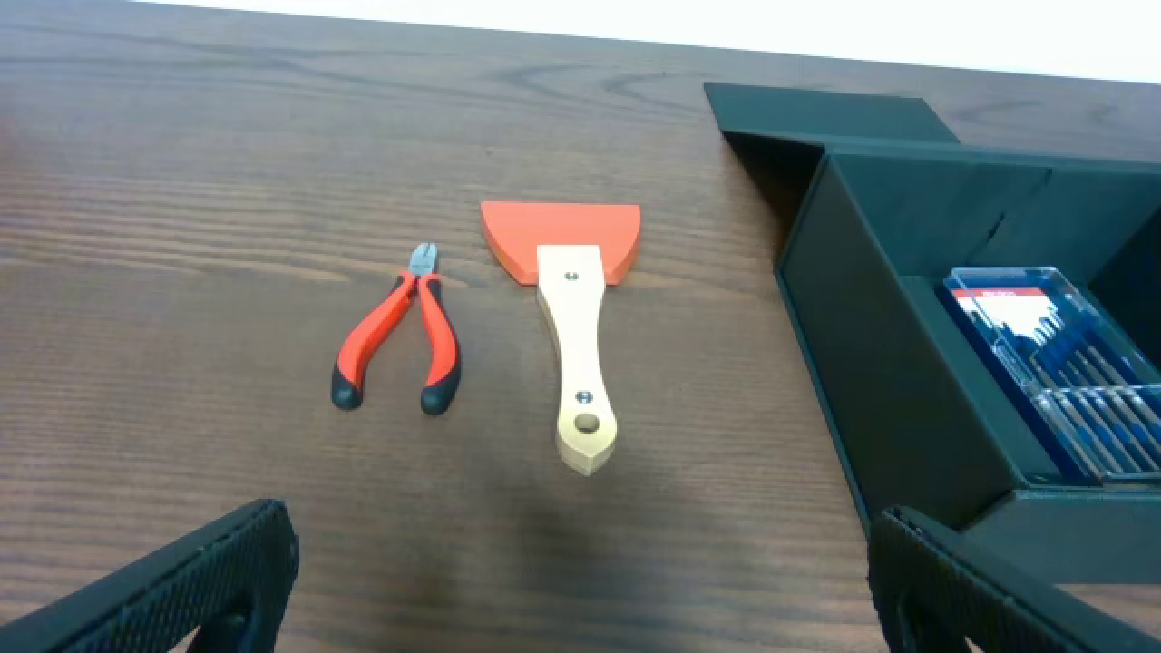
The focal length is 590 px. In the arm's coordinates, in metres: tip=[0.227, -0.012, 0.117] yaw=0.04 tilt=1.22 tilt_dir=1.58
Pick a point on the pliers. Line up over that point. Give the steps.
Pliers: at (418, 280)
Where the gripper would land: below the picture
Error right in the picture ≈ -0.076 m
Error up in the picture ≈ 0.184 m
Picture right, in the arm's axes = (cos(yaw), sin(yaw)) = (cos(0.04), sin(0.04)) = (0.999, 0.040)
Picture up, in the arm's axes = (-sin(yaw), cos(yaw)) = (-0.040, 0.999)
Move = error right · picture right + error up · picture up = -0.076 · (0.999, 0.040) + 0.184 · (-0.040, 0.999) = (-0.083, 0.181) m
New position = tip + move = (0.227, -0.012) + (-0.083, 0.181) = (0.144, 0.169) m
Length of the move = √((-0.083)² + 0.181²) = 0.199 m
Already lined up (within 0.02 m)? 0.199 ≥ 0.02, so no
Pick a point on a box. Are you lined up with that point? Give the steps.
Box: at (920, 205)
Where the gripper would land: below the picture
Error right in the picture ≈ 0.184 m
Error up in the picture ≈ 0.221 m
Picture right, in the arm's axes = (cos(yaw), sin(yaw)) = (cos(0.04), sin(0.04)) = (0.999, 0.040)
Picture up, in the arm's axes = (-sin(yaw), cos(yaw)) = (-0.040, 0.999)
Move = error right · picture right + error up · picture up = 0.184 · (0.999, 0.040) + 0.221 · (-0.040, 0.999) = (0.175, 0.228) m
New position = tip + move = (0.227, -0.012) + (0.175, 0.228) = (0.402, 0.216) m
Length of the move = √(0.175² + 0.228²) = 0.287 m
Lined up (within 0.02 m)? 0.287 ≥ 0.02, so no
